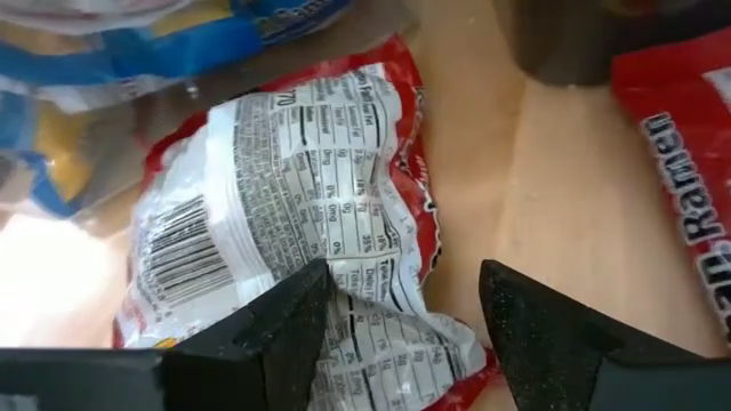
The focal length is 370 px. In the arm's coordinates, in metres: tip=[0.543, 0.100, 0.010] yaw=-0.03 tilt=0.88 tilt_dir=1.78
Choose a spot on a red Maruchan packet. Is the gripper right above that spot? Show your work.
Red Maruchan packet: pixel (286, 217)
Spot straight below the gripper: (403, 273)
Offset right in the image ≈ -0.028 m
Offset up in the image ≈ 0.013 m
Image right, in the arm's axes = (cos(yaw), sin(yaw)) = (cos(-0.03), sin(-0.03)) = (1.000, -0.030)
Image up, in the arm's axes = (-sin(yaw), cos(yaw)) = (0.030, 1.000)
Move = offset right × image right + offset up × image up = -0.028 × (1.000, -0.030) + 0.013 × (0.030, 1.000) = (-0.028, 0.014) m
New position = tip + move = (0.543, 0.100) + (-0.028, 0.014) = (0.515, 0.114) m
Distance to move = √((-0.028)² + 0.014²) = 0.031 m
Lined up (within 0.02 m)? 0.031 ≥ 0.02, so no
